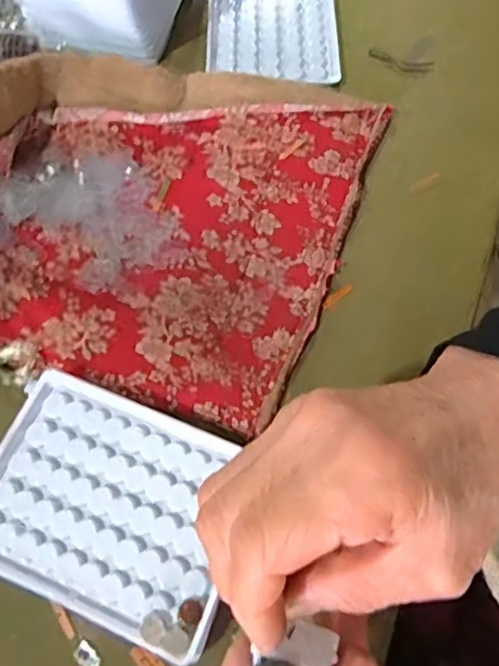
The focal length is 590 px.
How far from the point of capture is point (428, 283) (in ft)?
1.167

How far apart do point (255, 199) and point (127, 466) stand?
0.174m

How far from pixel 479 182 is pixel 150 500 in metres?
0.279

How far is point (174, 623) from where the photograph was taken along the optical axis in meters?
0.275

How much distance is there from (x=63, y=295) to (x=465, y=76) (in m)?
0.318

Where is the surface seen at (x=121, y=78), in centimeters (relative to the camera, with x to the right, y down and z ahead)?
(-8.6, -17.4, 39.9)

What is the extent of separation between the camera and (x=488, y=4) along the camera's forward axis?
430 mm

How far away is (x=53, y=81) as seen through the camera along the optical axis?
1.267 feet

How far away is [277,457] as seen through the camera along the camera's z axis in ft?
0.623

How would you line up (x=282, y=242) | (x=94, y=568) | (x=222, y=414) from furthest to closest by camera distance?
(x=282, y=242)
(x=222, y=414)
(x=94, y=568)

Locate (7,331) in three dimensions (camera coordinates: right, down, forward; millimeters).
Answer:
(-138, -2, 349)

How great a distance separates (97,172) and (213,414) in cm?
17.4

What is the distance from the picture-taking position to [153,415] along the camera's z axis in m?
0.313

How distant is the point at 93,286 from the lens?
35.7cm

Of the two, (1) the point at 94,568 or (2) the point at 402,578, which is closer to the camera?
(2) the point at 402,578

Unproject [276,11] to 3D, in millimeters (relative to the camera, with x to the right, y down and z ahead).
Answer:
(21, -245, 435)

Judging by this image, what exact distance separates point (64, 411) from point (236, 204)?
0.516 feet

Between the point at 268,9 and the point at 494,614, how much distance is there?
16.82 inches

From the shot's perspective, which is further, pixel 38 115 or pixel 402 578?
pixel 38 115

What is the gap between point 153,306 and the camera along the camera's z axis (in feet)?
1.148

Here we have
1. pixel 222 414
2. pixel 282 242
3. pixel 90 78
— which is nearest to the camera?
pixel 222 414

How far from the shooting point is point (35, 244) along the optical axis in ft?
1.214

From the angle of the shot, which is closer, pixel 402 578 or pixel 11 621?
pixel 402 578
